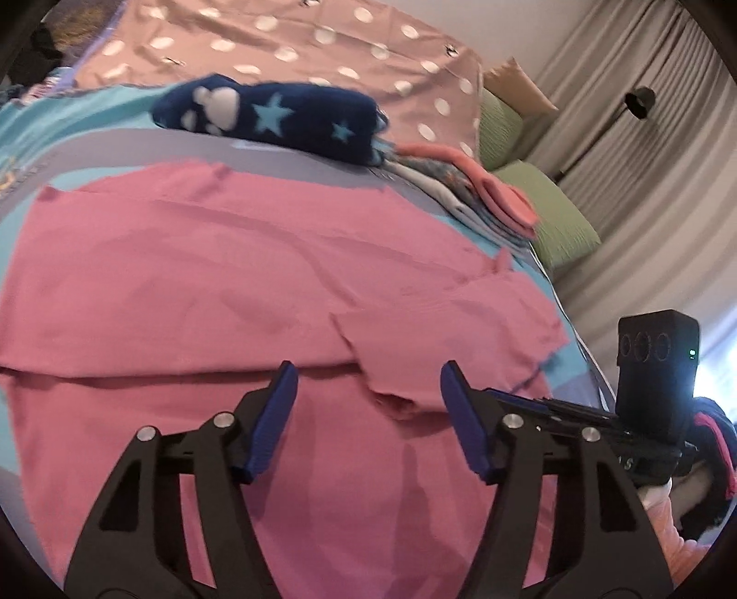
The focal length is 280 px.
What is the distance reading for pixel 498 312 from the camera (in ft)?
0.82

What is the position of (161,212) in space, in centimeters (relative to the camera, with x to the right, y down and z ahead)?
(-14.3, -5.5, 15.2)

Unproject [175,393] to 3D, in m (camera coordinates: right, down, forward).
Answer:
(-0.088, 0.046, 0.101)

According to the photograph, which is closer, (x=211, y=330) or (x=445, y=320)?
(x=211, y=330)

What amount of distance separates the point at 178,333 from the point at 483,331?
0.22 m

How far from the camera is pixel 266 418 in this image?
0.263 ft

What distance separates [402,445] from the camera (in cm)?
13.7

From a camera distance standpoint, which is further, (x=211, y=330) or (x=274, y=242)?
(x=274, y=242)

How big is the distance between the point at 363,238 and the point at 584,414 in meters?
0.23

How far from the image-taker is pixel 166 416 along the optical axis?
92 millimetres

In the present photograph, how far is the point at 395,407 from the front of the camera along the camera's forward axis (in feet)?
0.49

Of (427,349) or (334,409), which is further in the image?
(427,349)

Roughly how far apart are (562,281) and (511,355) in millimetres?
1178

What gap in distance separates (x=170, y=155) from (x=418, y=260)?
26.2 cm

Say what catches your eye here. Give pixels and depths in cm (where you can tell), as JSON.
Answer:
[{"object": "pink garment", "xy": [207, 276], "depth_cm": 14.5}, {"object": "pink polka-dot cover", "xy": [276, 46]}]

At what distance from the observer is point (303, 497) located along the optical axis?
0.10 metres

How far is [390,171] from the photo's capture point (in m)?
0.47

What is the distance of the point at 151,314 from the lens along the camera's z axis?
0.12 meters
